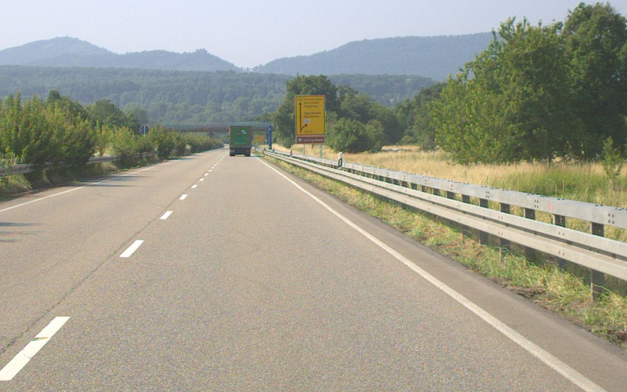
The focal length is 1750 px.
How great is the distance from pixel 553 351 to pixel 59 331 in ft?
12.6

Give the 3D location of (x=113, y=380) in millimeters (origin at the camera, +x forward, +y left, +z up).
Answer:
(11174, 1278, -1172)

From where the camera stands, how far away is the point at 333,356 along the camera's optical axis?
12582 mm

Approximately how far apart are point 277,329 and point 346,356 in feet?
5.90

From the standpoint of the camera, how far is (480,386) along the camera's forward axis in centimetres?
1109

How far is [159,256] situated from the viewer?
23.1m

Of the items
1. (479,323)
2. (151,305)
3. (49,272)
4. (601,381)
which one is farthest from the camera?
(49,272)

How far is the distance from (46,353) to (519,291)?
715 cm

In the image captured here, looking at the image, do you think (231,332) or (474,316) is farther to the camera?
(474,316)

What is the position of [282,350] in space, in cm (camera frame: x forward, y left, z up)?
(1284, 23, -112)

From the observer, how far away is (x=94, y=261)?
21862mm

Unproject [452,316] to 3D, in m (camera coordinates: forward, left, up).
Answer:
(15.57, -1.23, -1.06)

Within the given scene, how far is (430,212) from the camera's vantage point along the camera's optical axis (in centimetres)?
3435

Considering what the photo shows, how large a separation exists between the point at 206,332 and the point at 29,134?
45.1 m

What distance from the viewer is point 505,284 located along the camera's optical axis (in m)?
19.2

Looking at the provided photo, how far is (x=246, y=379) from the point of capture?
1126 cm

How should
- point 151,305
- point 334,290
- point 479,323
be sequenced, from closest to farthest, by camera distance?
point 479,323 < point 151,305 < point 334,290

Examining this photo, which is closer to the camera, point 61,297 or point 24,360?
point 24,360

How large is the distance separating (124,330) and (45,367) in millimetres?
2333

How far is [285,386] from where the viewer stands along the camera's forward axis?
11016mm

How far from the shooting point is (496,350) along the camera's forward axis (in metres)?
13.1

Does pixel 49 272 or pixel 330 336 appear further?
pixel 49 272

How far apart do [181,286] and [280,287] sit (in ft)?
3.41
